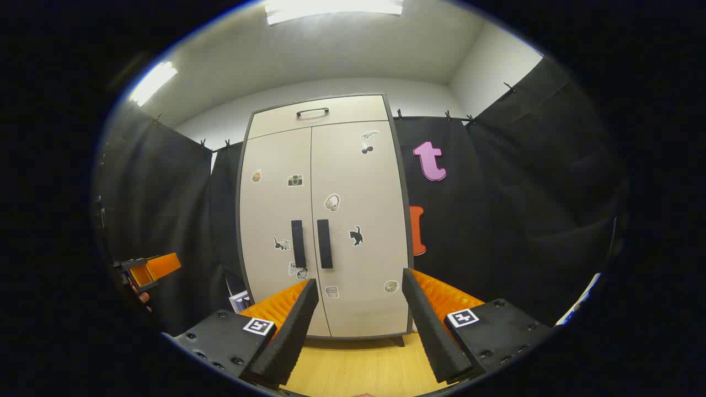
Prompt: i need the depth for the cabinet seen at (325, 220)
Response: 450 mm

Prompt: i need the depth for the shut top panel seen at (317, 114)
Response: 537 mm

Prompt: i need the depth for the black cat seen at (356, 236)
Response: 464 mm

